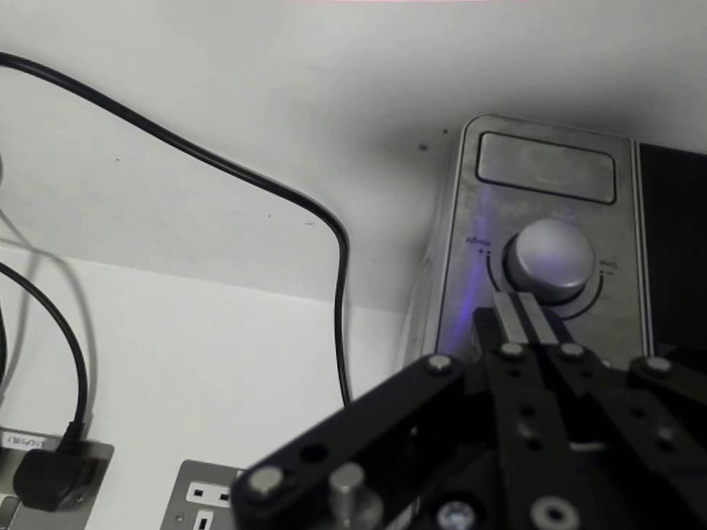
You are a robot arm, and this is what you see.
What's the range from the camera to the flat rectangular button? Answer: 214 mm
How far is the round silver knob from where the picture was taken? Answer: 183 mm
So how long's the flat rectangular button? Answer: 59 mm
